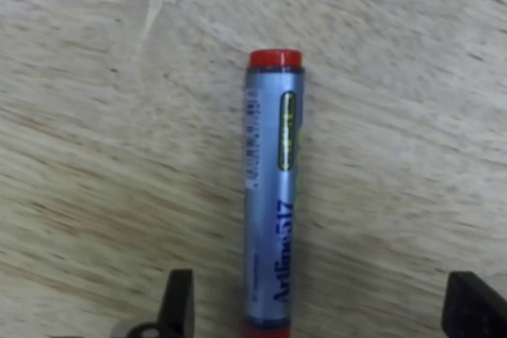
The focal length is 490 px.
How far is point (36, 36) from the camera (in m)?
0.162
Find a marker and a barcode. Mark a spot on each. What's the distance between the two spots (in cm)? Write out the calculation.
Marker: at (274, 69), depth ≈ 14.8 cm
Barcode: at (251, 96), depth ≈ 15.3 cm
Difference across the image ≈ 1.0 cm
Depth difference = 15.3 - 14.8 = 0.5 cm
Straight-line distance = √(difference across the image² + depth difference²) = √(1.0² + 0.5²) = 1.1 cm
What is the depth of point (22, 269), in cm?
18.2
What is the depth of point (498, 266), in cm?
18.6
